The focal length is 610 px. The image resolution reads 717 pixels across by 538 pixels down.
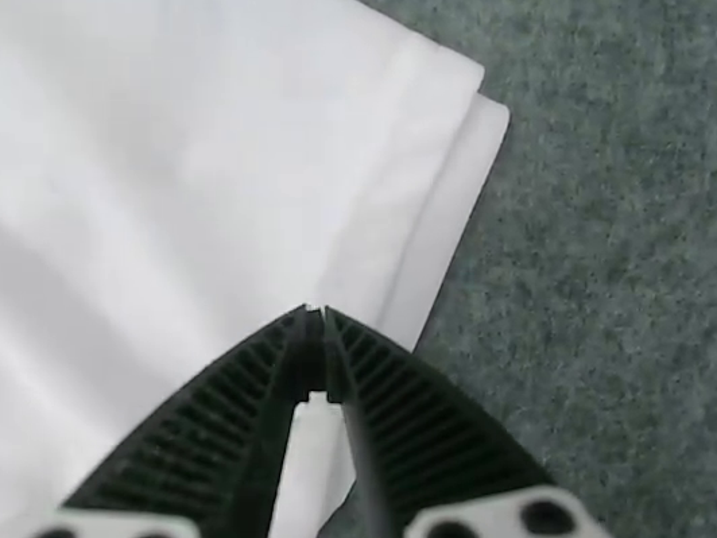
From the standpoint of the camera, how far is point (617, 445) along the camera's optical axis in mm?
161

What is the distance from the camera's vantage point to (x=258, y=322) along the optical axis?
0.140 metres

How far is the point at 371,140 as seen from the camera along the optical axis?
14.2 centimetres

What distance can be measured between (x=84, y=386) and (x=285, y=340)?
5.2 cm

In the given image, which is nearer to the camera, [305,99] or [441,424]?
[441,424]

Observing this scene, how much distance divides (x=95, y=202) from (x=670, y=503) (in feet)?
0.533

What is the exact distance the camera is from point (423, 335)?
0.149m

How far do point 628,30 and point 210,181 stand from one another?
0.354 feet

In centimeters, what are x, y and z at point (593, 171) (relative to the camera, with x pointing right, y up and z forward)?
(5.8, 2.4, 15.1)

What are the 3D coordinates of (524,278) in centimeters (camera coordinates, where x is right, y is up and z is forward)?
(4.1, -0.2, 15.1)

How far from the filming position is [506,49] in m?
0.145

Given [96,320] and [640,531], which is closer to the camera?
[96,320]

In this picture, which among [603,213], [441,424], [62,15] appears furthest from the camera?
[603,213]

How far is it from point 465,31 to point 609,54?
1.45 inches

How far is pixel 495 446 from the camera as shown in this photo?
0.088 metres

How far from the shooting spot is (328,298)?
0.470 feet

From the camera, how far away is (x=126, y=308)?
136 mm

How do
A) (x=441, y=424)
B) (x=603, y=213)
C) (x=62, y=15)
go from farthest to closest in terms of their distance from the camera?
(x=603, y=213)
(x=62, y=15)
(x=441, y=424)

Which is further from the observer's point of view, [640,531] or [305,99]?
[640,531]

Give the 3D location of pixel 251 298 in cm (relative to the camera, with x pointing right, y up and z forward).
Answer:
(-2.4, -0.7, 14.0)

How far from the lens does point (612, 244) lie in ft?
0.505

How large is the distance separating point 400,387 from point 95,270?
74 mm

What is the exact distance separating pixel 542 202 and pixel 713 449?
8.3 centimetres
